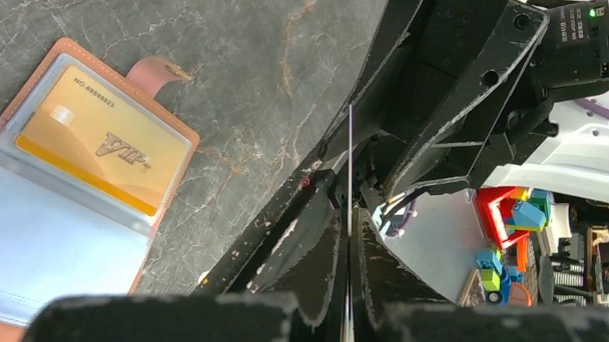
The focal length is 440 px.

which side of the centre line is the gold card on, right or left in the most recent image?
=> left
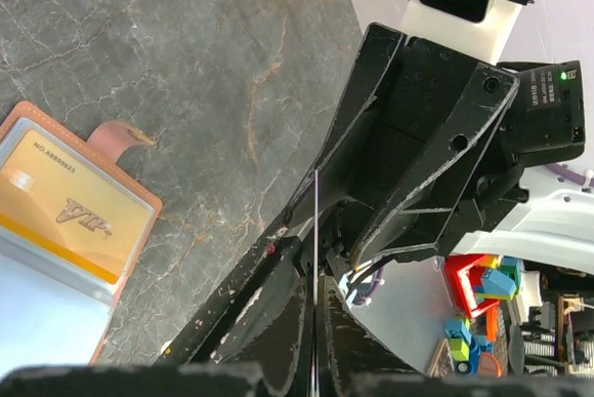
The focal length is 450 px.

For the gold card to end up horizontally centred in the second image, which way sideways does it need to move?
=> right
